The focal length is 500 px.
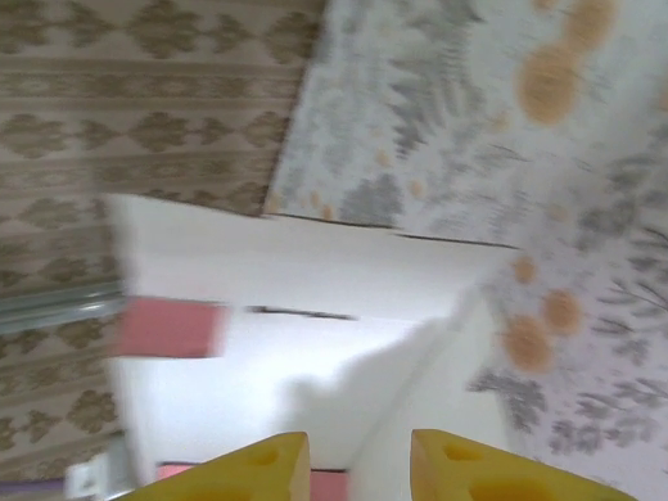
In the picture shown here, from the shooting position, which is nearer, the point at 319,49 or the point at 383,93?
the point at 383,93

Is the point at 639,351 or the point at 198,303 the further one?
the point at 639,351

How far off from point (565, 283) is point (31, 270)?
749 mm

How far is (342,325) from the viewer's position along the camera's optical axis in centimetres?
19.7

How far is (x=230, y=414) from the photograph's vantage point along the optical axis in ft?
0.831

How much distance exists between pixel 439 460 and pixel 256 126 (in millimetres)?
635

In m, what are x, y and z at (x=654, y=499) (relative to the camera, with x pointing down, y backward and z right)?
(0.143, -0.274, 0.184)

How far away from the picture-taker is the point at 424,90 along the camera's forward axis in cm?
40.8

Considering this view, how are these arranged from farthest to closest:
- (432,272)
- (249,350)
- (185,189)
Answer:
1. (185,189)
2. (249,350)
3. (432,272)

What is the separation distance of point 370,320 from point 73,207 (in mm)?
610

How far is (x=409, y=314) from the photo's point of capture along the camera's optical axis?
0.189 meters

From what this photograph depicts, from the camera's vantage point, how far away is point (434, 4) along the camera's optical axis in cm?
38.1

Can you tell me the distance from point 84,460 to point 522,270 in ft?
2.294

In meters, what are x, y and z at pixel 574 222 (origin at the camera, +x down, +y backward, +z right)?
(-0.017, -0.298, 0.146)

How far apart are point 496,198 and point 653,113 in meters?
0.120

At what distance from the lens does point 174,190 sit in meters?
0.720

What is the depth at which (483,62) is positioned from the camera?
0.346 m

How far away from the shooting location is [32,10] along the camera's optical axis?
1.484 feet

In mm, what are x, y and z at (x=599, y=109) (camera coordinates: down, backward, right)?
(-79, -274, 148)

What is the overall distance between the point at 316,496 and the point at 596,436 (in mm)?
182

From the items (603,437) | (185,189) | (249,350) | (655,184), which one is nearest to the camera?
(249,350)

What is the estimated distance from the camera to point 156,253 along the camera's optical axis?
0.160 meters

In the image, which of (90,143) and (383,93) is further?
(90,143)
